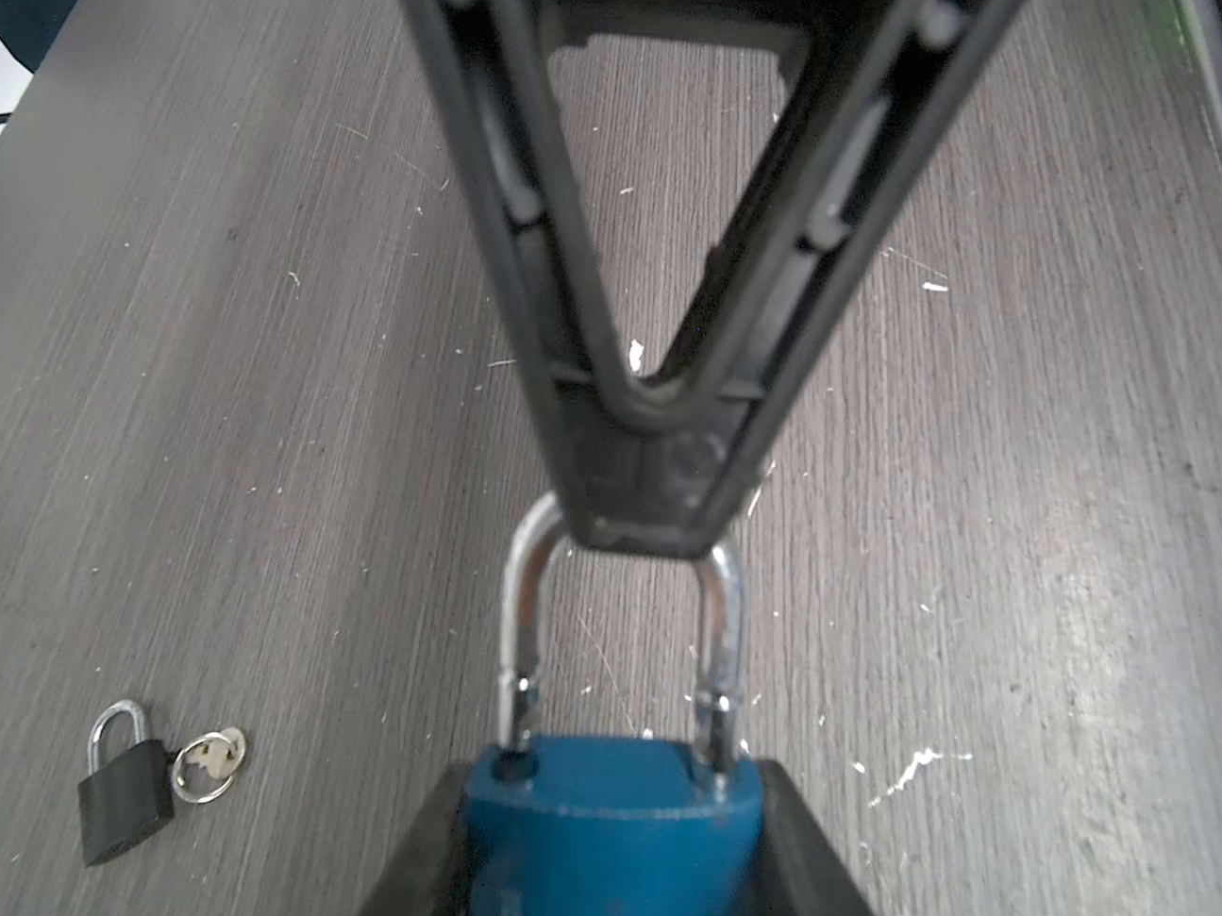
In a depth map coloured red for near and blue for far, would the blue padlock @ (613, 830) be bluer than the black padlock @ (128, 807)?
no

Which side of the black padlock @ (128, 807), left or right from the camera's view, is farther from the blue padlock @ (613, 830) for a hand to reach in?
left

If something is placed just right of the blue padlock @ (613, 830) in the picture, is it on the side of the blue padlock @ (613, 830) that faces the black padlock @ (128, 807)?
no

